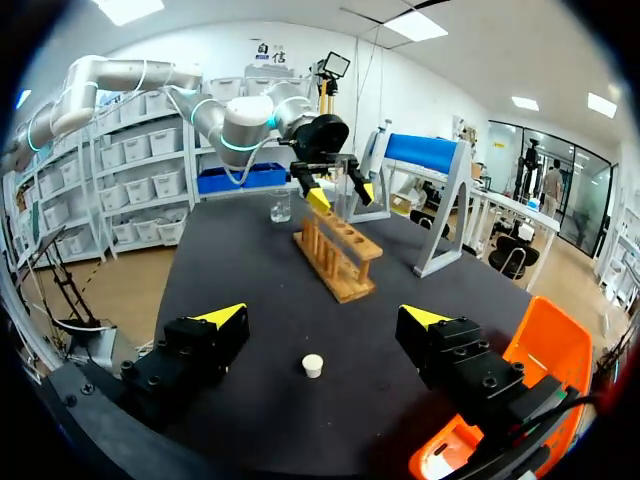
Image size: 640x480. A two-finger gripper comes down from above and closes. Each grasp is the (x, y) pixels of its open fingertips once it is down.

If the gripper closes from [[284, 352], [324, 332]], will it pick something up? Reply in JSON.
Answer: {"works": false, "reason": "misses"}

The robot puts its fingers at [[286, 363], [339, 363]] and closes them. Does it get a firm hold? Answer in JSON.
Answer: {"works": true}

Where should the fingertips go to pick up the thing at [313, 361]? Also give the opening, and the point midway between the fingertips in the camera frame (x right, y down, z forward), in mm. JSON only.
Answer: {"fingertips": [[294, 368], [331, 368]], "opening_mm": 43, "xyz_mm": [-14, 156, 209]}

